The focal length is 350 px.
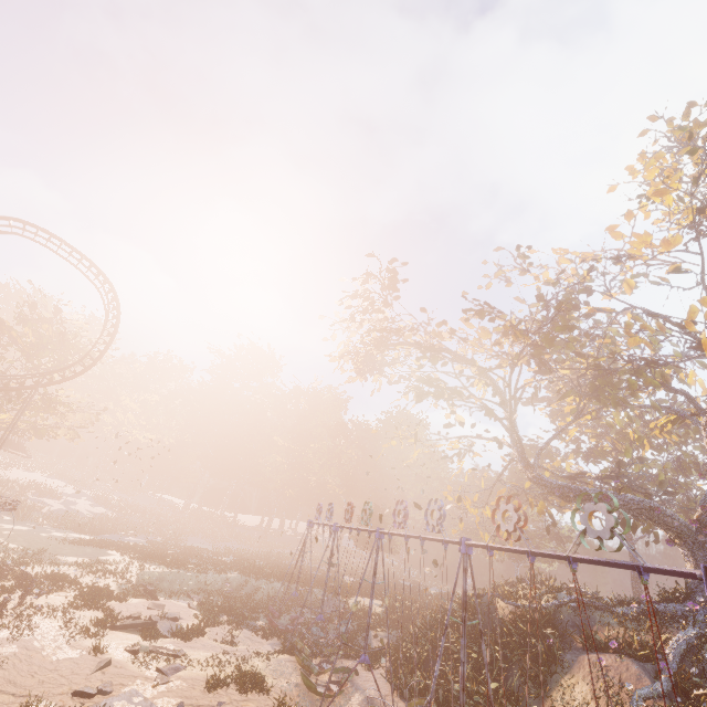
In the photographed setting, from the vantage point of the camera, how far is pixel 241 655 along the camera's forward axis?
1634cm

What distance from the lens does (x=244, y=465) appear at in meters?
66.3

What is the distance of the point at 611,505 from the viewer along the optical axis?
19219mm

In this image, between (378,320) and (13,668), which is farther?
(378,320)

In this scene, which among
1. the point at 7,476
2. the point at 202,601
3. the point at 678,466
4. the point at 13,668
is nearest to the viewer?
the point at 13,668

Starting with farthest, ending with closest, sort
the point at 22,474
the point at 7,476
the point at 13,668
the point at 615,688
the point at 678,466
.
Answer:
the point at 22,474 > the point at 7,476 > the point at 678,466 > the point at 615,688 > the point at 13,668

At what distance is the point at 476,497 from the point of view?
31328mm

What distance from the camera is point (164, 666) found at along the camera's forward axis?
13508mm

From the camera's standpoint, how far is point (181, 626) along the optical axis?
17250 mm

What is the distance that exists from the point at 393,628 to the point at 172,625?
14693 mm

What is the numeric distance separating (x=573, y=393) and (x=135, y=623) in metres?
26.5

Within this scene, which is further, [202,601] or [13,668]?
[202,601]

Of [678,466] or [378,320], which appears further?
[678,466]

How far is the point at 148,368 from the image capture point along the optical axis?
6781 cm

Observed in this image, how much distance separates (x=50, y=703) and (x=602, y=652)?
63.9ft

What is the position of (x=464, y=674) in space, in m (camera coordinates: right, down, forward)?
(2.87, 8.30, 9.14)

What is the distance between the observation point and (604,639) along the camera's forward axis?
14.5m

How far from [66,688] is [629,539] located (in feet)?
164

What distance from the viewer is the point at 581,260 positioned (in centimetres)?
2550

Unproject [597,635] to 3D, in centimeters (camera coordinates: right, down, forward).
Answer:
(1026, 1189, 1489)

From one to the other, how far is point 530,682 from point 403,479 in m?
44.8

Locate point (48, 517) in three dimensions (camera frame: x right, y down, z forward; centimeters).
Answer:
(-3448, 1852, 3991)

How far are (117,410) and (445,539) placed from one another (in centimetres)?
6662
